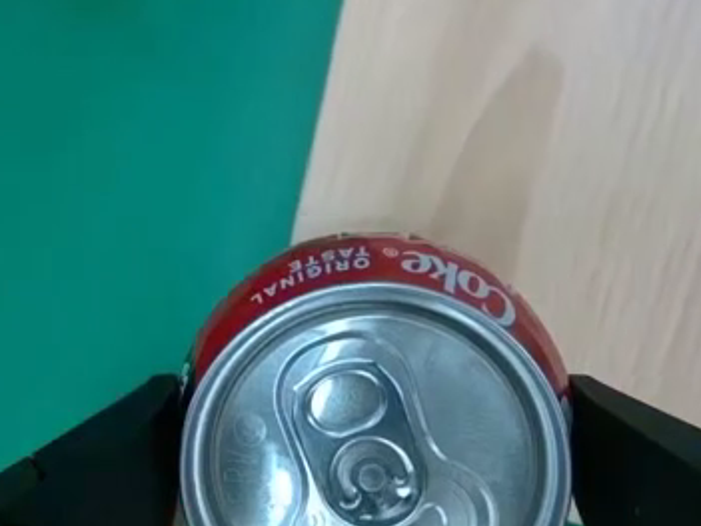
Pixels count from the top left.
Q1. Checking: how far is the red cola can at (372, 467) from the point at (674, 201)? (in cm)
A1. approx. 15.8 centimeters

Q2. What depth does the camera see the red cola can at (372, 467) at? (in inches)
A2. approx. 3.5 inches

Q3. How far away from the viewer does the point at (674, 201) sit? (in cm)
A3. approx. 20.5 centimeters

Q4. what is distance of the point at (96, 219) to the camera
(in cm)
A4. approx. 25.5 centimeters

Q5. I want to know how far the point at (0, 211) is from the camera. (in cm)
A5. approx. 25.5 centimeters

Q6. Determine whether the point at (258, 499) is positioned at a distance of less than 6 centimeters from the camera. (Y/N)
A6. N

